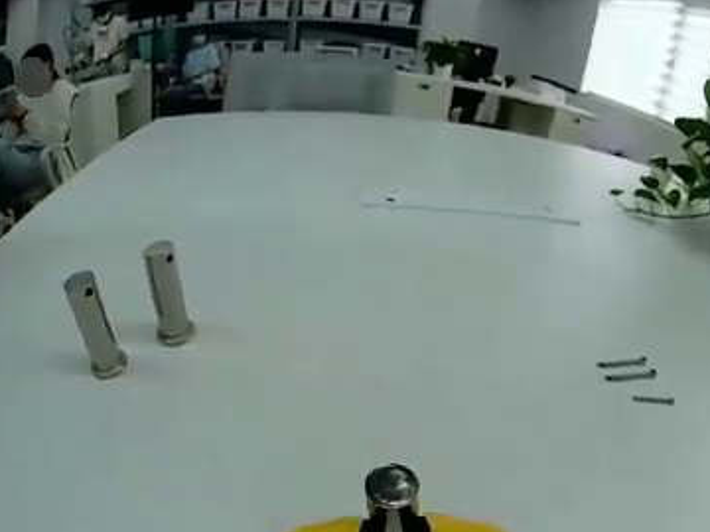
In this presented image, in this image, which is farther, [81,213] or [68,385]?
[81,213]

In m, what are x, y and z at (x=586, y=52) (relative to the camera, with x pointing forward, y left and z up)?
(3.262, -2.162, 2.208)

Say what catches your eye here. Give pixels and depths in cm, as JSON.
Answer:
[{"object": "upright metal pin", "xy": [393, 497], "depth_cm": 9.2}]

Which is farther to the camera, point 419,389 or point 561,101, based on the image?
point 561,101

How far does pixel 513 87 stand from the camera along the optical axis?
3.225 meters

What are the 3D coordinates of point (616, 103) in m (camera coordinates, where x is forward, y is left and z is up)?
(2.864, -2.138, 1.485)

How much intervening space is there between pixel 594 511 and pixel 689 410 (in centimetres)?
13.7

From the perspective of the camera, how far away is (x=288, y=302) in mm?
296

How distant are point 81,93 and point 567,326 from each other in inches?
129.42

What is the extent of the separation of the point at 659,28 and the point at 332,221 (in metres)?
3.590

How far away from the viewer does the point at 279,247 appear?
367mm

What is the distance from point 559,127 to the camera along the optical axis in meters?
2.719

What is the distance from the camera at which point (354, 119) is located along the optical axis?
912mm

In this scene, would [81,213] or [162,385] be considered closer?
[162,385]

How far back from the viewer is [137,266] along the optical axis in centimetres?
32.9

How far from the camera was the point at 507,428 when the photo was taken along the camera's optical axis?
0.679 feet

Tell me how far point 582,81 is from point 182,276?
4.271m

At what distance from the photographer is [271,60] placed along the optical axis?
3.186ft
